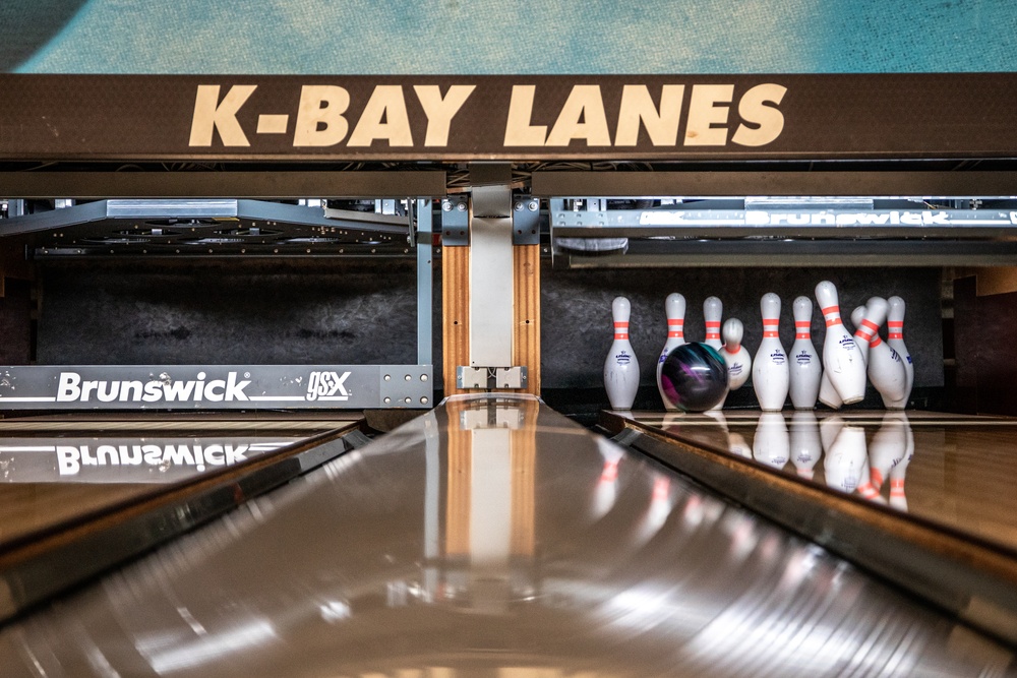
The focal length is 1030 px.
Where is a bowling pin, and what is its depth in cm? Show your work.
Location: (840, 349)
Edge pixels: (823, 281), (854, 402)
Span in the image = √((854 - 823)² + (402 - 281)²) = 125 px
Real span ≈ 39.6 cm
Depth = focal length × real span / span in the image = 1030 × 39.6 / 125 = 326.3 cm
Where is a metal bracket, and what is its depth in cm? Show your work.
Location: (490, 377)
Edge pixels: (456, 377), (526, 377)
Span in the image = 526 - 456 = 70 px
Real span ≈ 20.6 cm
Depth = focal length × real span / span in the image = 1030 × 20.6 / 70 = 303.1 cm
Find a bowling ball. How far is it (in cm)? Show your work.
Location: (694, 377)
Edge pixels: (683, 344), (704, 411)
Span in the image = √((704 - 683)² + (411 - 344)²) = 70 px
Real span ≈ 20.7 cm
Depth = focal length × real span / span in the image = 1030 × 20.7 / 70 = 304.6 cm
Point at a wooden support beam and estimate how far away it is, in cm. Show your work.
Location: (455, 314)
Edge pixels: (453, 394), (457, 247)
Span in the image = √((457 - 453)² + (394 - 247)²) = 147 px
Real span ≈ 44.6 cm
Depth = focal length × real span / span in the image = 1030 × 44.6 / 147 = 312.5 cm
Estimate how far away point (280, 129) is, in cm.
241.8
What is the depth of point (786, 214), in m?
3.047
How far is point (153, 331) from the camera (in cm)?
343.4
